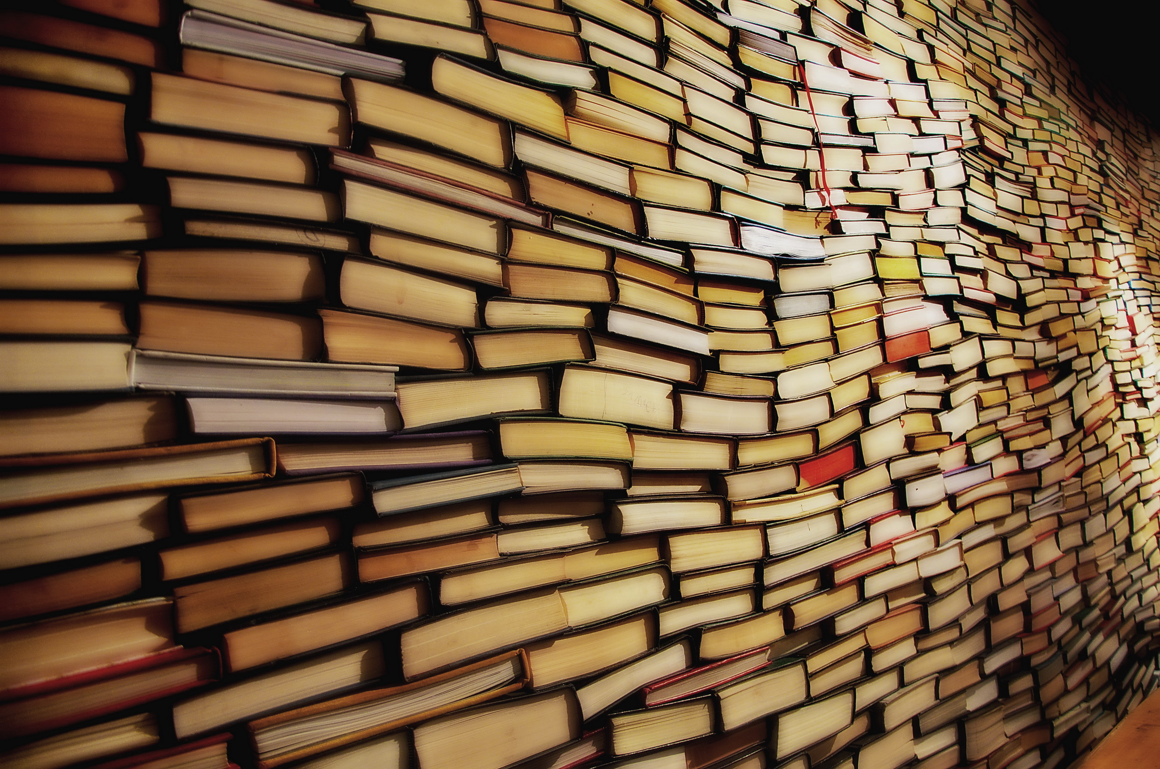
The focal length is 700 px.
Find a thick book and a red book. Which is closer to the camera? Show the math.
Thick book: pixel (256, 375), depth ≈ 65.0 cm
Red book: pixel (703, 677), depth ≈ 89.6 cm
Compare the depths: 65.0 < 89.6
Answer: thick book
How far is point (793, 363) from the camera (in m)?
1.073
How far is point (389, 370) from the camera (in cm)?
71.1
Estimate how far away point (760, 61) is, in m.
1.140
